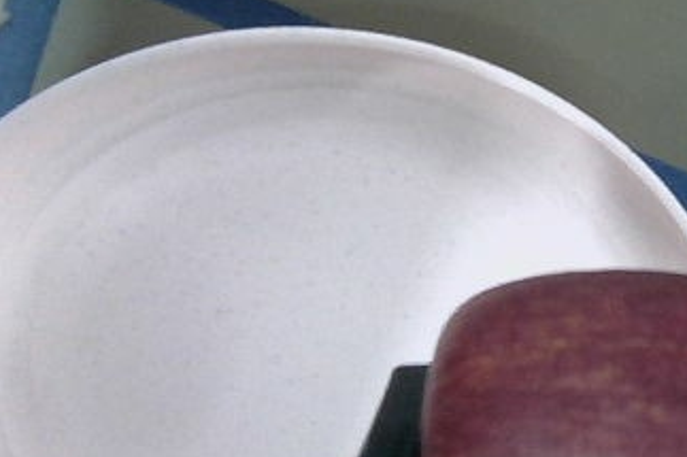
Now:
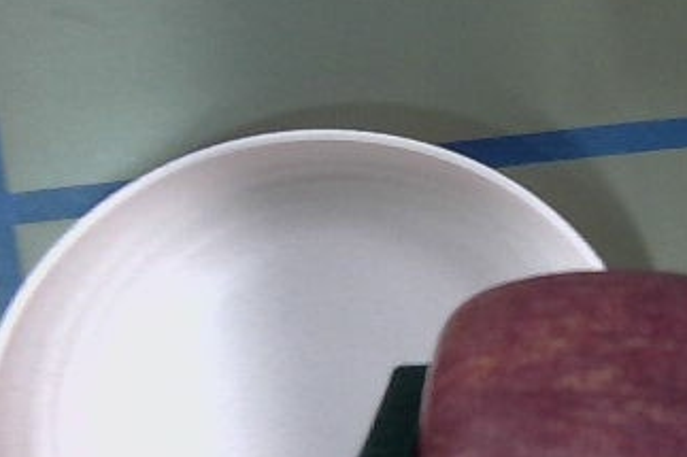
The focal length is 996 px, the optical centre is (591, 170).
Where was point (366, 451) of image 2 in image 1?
on the gripper
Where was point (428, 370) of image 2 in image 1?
on the gripper
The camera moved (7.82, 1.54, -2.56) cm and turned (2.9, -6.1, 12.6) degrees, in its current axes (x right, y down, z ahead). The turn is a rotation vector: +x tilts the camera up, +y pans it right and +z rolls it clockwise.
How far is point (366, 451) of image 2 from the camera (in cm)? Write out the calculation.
In image 1: it moves with the camera, so can't triangulate
Estimated depth ≈ 12.5 cm
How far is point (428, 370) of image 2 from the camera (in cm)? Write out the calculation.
In image 1: it moves with the camera, so can't triangulate
Estimated depth ≈ 14.8 cm
